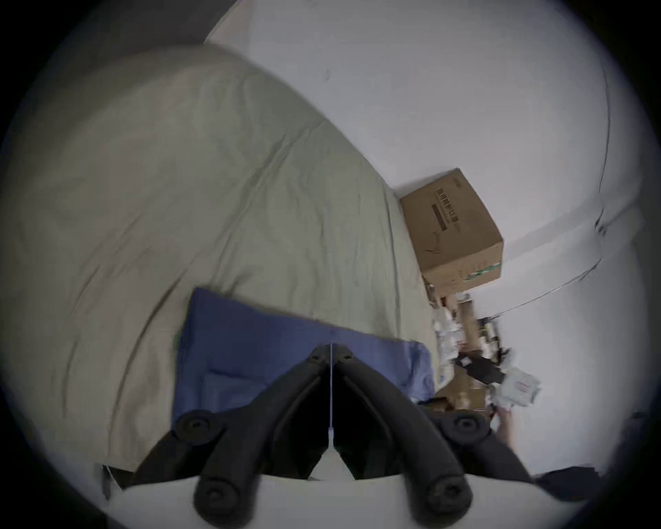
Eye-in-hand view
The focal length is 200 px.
Q1. Is pixel x=195, y=278 further away from the camera than pixel x=470, y=402?
A1. nope

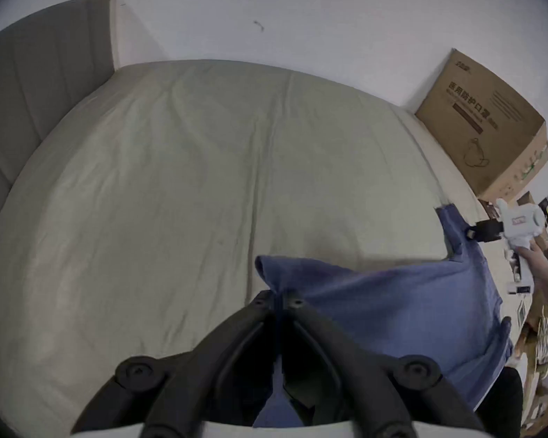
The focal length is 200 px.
Q2. Is pixel x=166, y=257 further away from the camera than pixel x=383, y=221?
A2. nope

